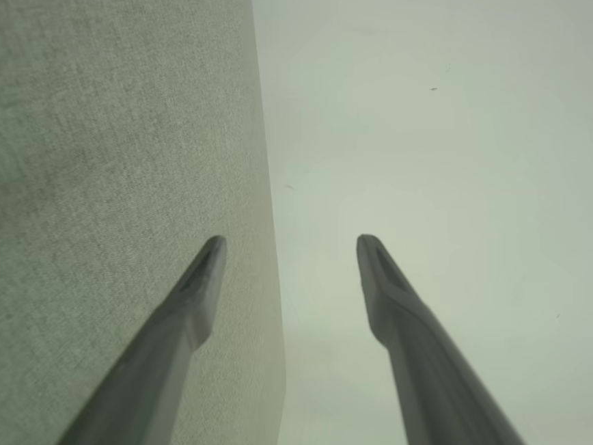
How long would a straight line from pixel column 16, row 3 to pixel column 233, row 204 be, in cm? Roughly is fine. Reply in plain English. Looks like 23cm.
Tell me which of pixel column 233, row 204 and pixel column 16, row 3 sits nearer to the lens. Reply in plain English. The nearer one is pixel column 16, row 3.
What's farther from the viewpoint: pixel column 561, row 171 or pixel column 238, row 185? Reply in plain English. It would be pixel column 561, row 171.
